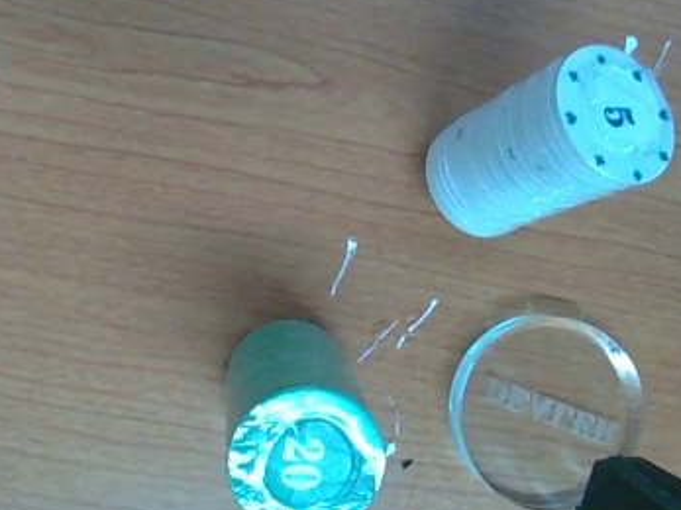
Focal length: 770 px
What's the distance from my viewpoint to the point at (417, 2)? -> 252 millimetres
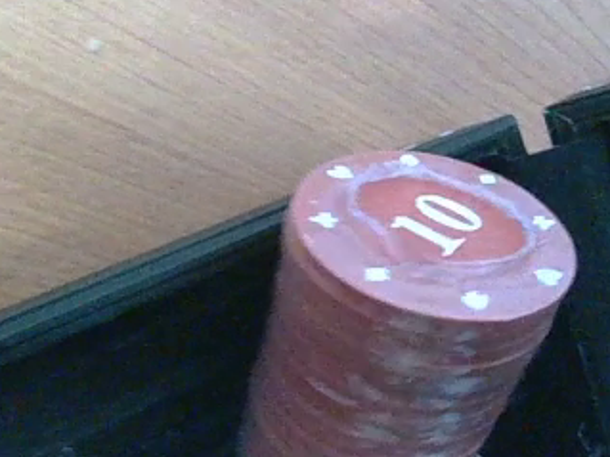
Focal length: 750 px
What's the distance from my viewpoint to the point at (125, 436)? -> 127 millimetres
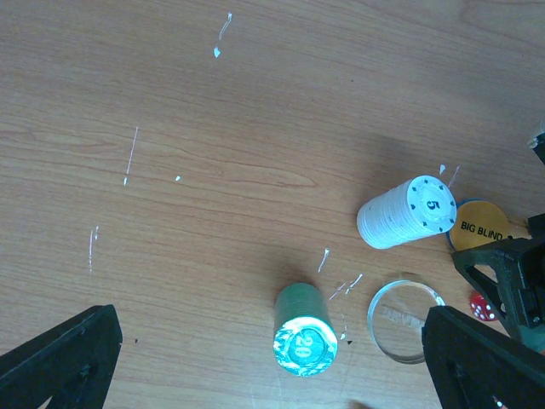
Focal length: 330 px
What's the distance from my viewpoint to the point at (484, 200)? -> 268 millimetres
